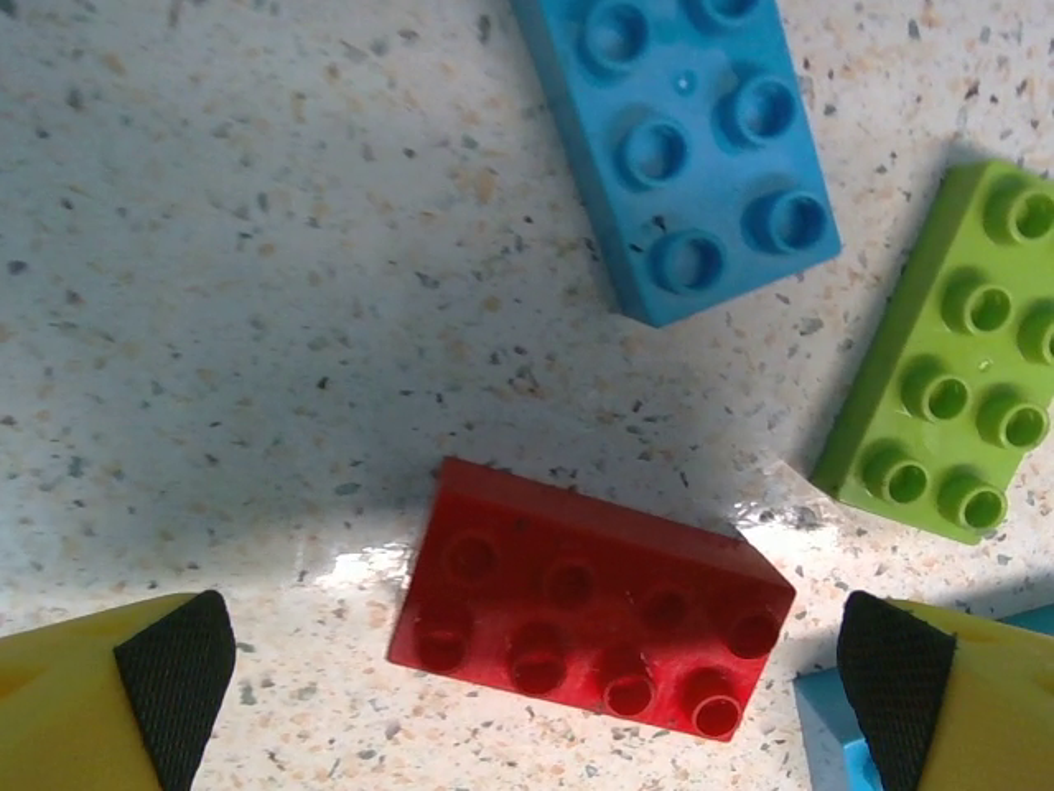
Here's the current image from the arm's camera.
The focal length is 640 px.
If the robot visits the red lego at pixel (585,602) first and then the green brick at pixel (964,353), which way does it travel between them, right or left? right
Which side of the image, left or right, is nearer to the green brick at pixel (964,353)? right
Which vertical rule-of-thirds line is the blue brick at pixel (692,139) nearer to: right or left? right
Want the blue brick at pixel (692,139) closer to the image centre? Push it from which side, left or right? right
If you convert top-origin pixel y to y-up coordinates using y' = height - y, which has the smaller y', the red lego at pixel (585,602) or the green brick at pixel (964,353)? the red lego
